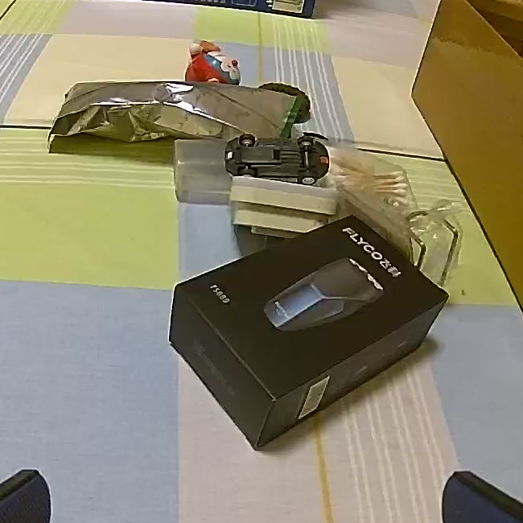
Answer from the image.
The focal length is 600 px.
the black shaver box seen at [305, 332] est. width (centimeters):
9
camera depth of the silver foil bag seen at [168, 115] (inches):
15
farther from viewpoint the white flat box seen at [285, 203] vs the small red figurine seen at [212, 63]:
small red figurine
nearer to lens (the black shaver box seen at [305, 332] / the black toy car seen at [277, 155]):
black shaver box
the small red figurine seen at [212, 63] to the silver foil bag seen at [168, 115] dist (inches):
4
